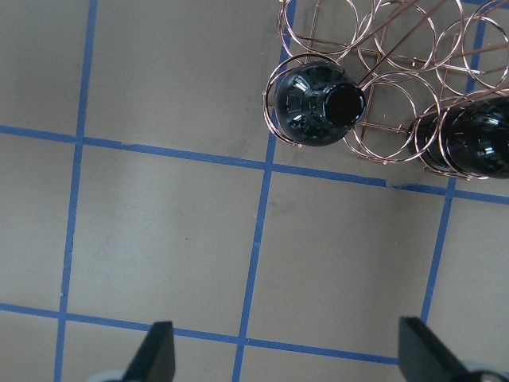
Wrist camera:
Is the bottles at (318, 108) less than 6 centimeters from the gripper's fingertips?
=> no
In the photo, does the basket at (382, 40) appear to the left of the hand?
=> no
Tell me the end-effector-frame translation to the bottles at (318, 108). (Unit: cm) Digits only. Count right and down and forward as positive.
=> (2.6, -10.0, 7.8)
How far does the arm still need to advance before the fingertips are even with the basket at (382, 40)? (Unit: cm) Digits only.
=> 32.3
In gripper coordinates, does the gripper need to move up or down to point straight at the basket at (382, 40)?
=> up
